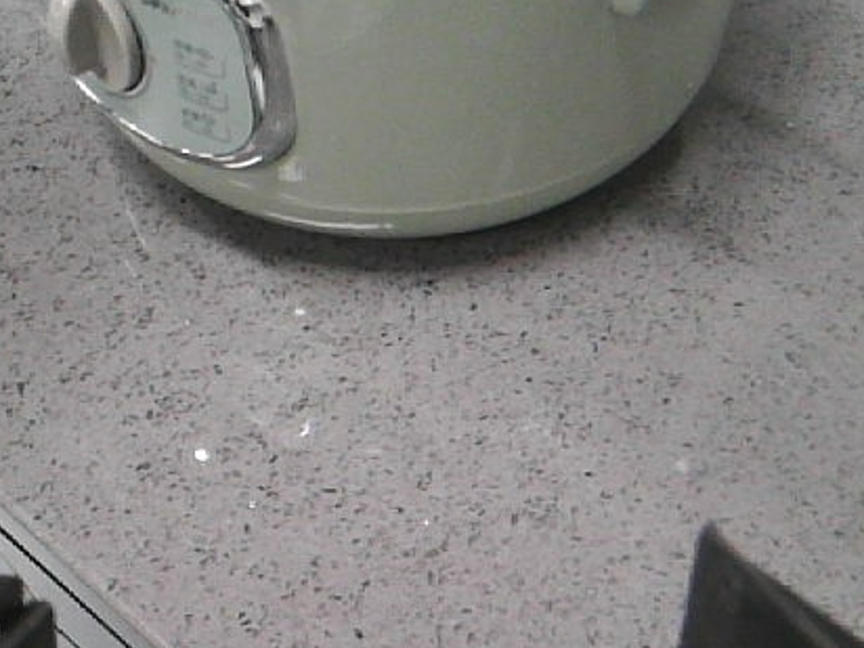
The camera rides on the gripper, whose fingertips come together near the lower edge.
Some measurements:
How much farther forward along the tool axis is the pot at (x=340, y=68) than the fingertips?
The forward offset of the pot at (x=340, y=68) from the gripper's fingertips along the gripper's axis is 19.4cm.
